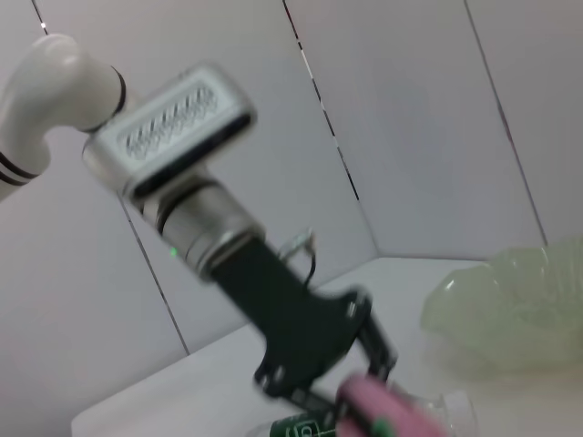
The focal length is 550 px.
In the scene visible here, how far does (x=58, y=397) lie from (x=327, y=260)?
50.5 cm

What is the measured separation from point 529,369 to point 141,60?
73.7 cm

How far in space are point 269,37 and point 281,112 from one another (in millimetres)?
133

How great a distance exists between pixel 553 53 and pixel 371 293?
0.434 metres

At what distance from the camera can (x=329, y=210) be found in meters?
1.045

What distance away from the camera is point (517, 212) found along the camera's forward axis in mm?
728

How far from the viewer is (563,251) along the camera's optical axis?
59.3 centimetres

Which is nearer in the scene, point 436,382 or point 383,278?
point 436,382

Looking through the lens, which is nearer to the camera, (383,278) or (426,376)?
(426,376)

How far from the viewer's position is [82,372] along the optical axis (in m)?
0.885

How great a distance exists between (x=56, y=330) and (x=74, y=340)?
0.031 m

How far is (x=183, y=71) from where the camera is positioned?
937 mm

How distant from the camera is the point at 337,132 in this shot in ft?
3.391

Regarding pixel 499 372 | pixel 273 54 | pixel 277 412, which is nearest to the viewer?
pixel 499 372

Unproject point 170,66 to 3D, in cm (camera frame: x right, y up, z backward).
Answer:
(-21.2, 25.6, -92.9)

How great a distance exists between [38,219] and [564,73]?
0.749m

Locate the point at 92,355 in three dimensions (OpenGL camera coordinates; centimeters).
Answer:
(-32.8, -21.7, -89.0)

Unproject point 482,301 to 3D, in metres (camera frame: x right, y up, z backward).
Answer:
(0.194, -0.086, -0.582)

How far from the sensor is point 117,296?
904mm

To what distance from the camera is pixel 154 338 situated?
3.036 ft

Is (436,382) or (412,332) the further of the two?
(412,332)

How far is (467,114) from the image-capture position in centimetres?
73.7

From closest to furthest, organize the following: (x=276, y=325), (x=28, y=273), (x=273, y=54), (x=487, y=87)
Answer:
(x=276, y=325) → (x=487, y=87) → (x=28, y=273) → (x=273, y=54)
